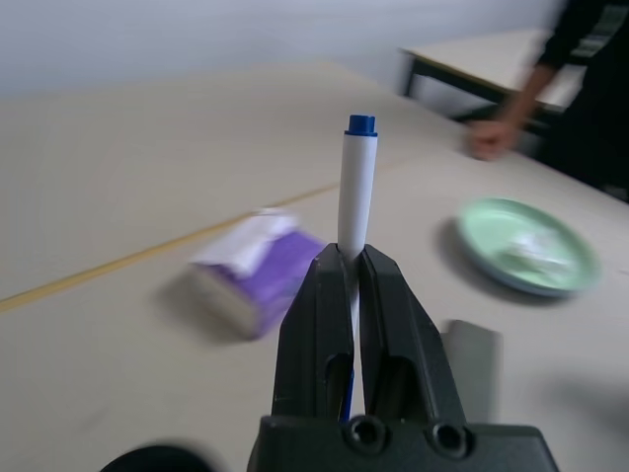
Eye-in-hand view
* **depth of point <254, 263> (cm):** 41
* **distance from camera to point <38, 335> (cm):** 40
* **range to point <114, 196> (cm):** 58
* **farther from viewpoint point <354, 50> vs point <317, 338>:** point <354, 50>
